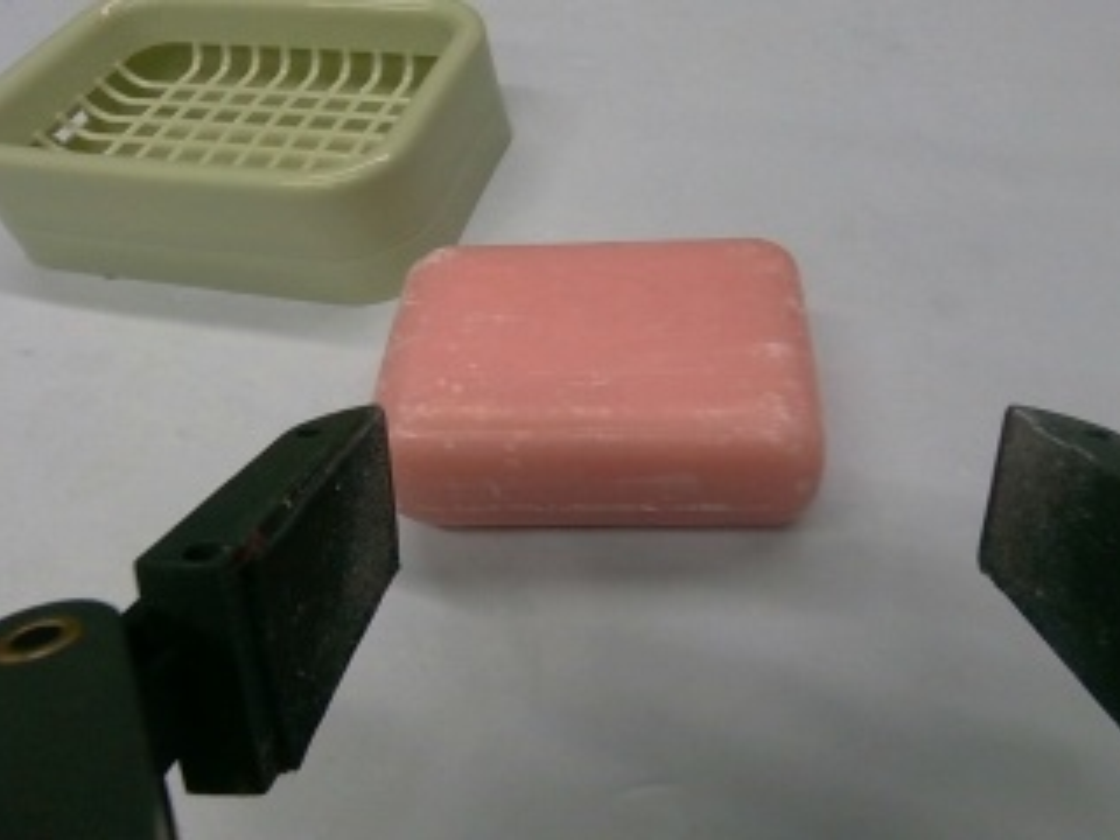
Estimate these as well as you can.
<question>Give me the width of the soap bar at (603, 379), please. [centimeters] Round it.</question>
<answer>About 7 cm.</answer>
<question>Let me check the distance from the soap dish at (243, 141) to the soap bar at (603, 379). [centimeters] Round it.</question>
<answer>About 14 cm.</answer>
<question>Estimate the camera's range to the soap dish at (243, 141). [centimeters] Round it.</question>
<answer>About 20 cm.</answer>
